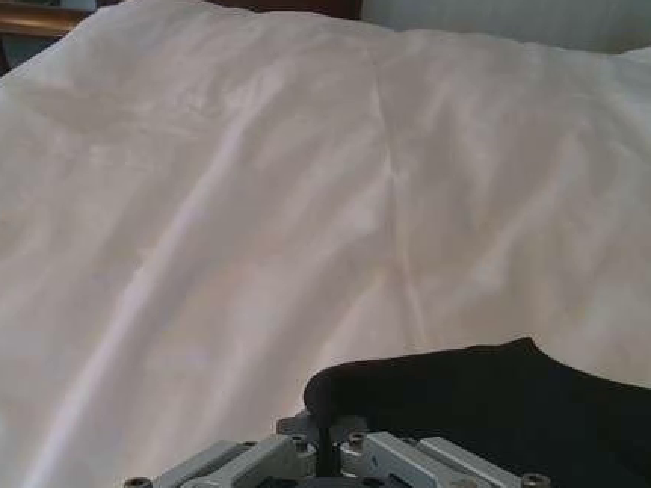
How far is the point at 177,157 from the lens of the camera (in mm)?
603

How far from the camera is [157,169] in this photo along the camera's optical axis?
0.572m

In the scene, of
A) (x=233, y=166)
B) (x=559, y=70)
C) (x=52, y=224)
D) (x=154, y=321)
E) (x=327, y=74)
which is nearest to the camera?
(x=154, y=321)

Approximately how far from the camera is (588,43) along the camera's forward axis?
123.46 inches

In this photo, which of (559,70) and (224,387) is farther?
(559,70)

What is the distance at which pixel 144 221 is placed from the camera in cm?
48.7

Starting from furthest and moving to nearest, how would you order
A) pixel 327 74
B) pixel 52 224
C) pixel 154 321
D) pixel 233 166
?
1. pixel 327 74
2. pixel 233 166
3. pixel 52 224
4. pixel 154 321

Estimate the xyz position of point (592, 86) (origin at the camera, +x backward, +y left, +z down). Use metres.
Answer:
(-1.009, -0.428, -0.251)

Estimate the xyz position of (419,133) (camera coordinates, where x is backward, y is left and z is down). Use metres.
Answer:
(-0.720, -0.108, -0.128)

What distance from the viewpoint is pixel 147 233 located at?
0.471m

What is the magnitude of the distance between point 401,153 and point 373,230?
173mm

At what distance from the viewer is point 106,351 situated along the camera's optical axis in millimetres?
354

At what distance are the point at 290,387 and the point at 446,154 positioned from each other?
1.350ft

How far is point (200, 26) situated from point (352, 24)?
0.305 metres

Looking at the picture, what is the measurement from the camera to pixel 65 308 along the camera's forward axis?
38.2 centimetres

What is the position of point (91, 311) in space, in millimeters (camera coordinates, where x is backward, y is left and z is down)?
(-382, 155, 45)

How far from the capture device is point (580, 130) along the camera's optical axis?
31.75 inches

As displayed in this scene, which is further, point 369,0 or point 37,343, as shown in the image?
point 369,0

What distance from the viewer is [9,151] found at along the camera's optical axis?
54.1 cm

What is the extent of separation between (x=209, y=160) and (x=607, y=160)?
1.524ft

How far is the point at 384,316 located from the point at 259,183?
212 mm

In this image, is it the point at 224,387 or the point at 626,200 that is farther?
the point at 626,200

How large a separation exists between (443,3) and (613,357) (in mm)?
2962
